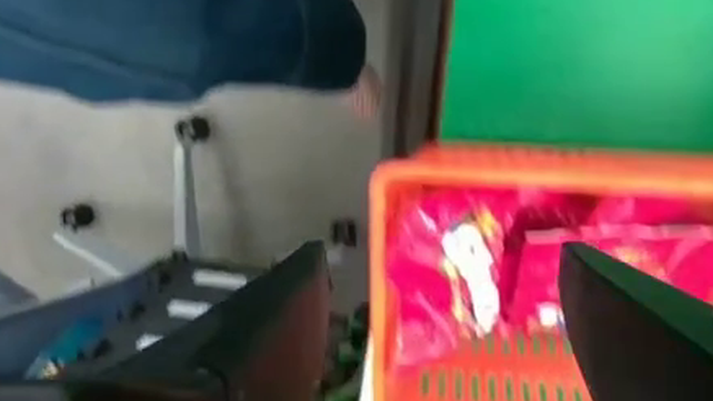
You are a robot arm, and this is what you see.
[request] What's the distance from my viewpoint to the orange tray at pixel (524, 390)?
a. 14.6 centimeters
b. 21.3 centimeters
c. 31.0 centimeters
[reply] b
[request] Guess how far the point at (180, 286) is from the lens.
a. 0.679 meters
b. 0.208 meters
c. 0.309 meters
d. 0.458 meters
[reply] d
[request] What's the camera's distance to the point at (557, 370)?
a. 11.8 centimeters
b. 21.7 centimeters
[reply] b
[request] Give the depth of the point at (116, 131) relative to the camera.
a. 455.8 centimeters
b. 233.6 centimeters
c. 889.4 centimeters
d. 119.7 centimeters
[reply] d
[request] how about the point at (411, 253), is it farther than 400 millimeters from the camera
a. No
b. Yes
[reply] a
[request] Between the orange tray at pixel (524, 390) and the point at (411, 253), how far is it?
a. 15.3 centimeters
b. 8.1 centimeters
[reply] b
